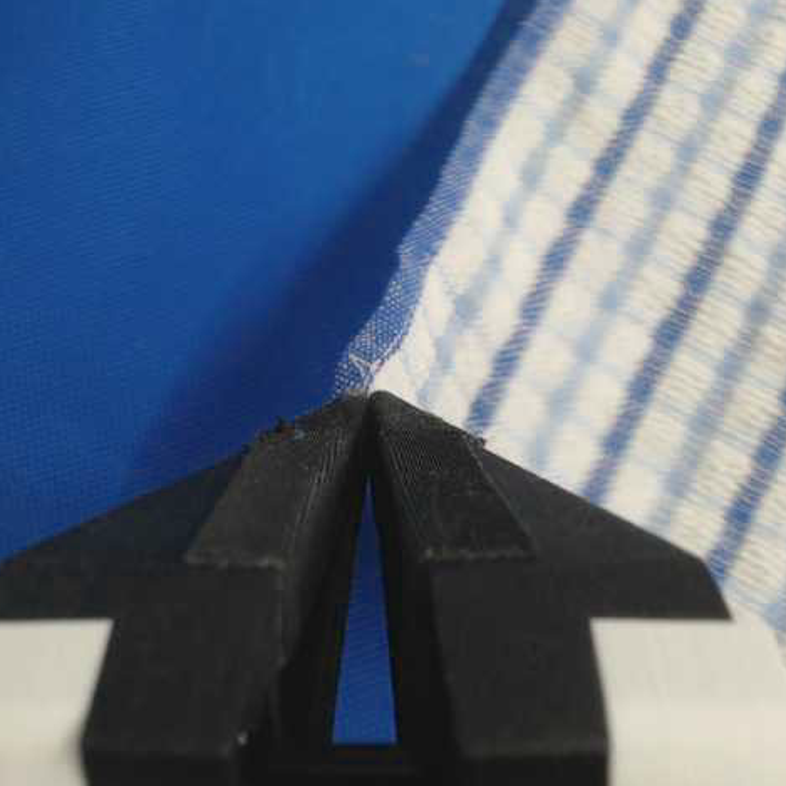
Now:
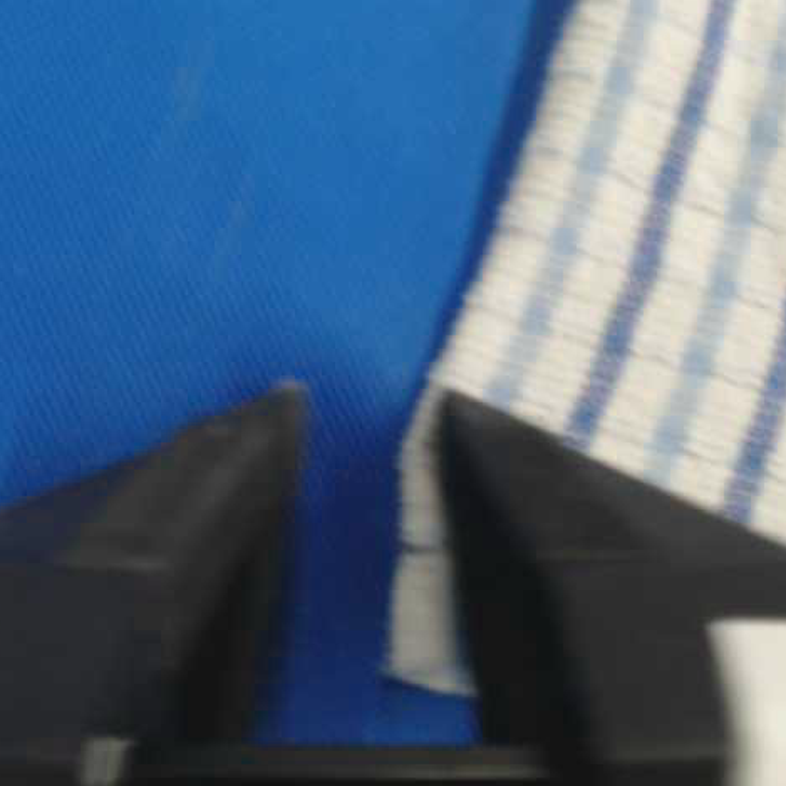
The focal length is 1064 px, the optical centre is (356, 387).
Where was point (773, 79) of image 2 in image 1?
out of view
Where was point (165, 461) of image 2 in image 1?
on the gripper
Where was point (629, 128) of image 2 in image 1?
out of view
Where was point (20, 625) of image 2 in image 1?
on the gripper
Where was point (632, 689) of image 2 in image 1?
on the gripper
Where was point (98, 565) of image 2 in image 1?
on the gripper
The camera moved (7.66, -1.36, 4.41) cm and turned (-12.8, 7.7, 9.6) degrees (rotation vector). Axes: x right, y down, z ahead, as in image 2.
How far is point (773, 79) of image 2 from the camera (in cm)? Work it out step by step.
In image 1: out of view, so can't triangulate
Depth: about 17.1 cm
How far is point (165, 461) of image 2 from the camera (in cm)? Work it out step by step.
In image 1: it moves with the camera, so can't triangulate
Depth: about 12.5 cm
